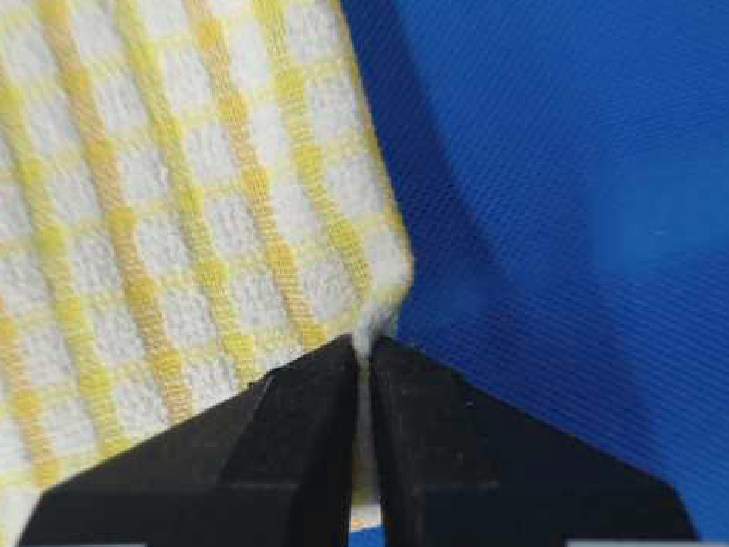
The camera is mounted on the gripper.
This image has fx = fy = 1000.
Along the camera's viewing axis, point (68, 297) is 180 millimetres out.
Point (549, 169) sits 178 millimetres from the camera.
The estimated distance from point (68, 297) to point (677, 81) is 114 millimetres.
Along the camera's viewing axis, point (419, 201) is 181 millimetres out.
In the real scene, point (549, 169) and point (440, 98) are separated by 23 millimetres, point to point.
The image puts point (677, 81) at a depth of 176 millimetres.
